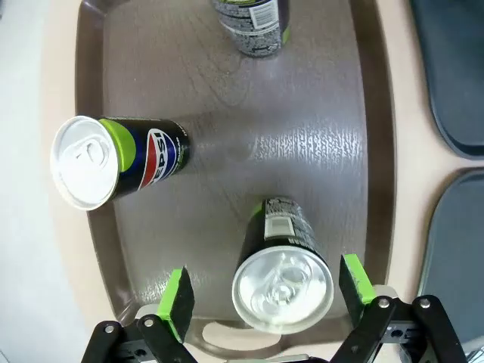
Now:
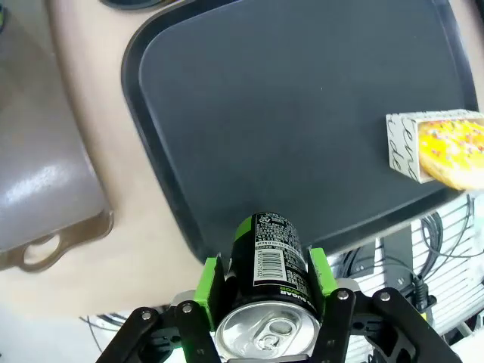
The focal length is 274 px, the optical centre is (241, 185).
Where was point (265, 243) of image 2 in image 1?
moved
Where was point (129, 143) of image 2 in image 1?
[402, 267]
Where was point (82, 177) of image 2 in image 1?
hidden
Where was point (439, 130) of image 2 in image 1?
out of view
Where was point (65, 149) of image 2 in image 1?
[339, 253]
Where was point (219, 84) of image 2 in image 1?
[474, 240]
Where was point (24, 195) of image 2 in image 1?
hidden
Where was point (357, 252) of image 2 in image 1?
hidden
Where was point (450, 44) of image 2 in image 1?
out of view
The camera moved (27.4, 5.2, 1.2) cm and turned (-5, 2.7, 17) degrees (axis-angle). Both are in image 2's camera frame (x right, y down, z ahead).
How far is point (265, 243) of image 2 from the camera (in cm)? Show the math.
In image 1: it moved, so can't triangulate
Depth ≈ 15.4 cm
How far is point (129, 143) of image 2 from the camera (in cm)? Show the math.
In image 1: (402, 267)
Lens distortion: too large to triangulate
Depth ≈ 24.2 cm
